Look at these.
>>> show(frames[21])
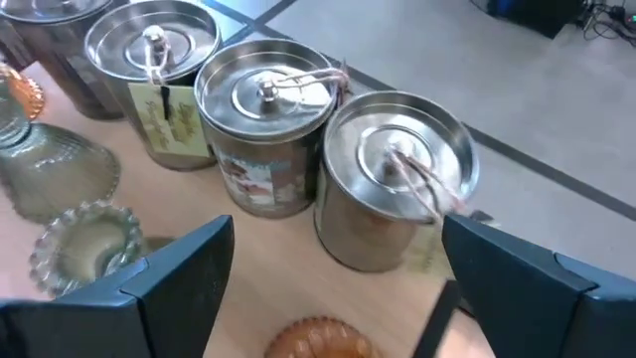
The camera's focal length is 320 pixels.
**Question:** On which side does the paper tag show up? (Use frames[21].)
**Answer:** left

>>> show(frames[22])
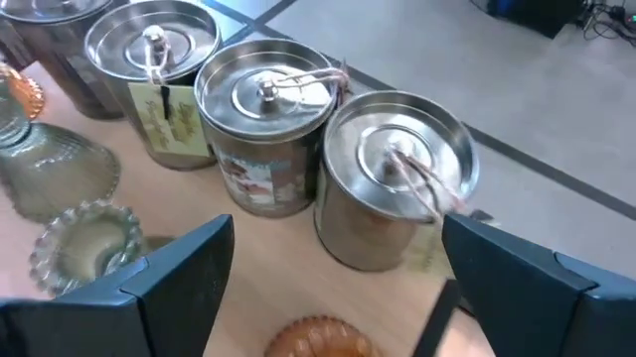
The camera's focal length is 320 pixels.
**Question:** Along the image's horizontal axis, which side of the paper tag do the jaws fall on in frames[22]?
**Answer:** right

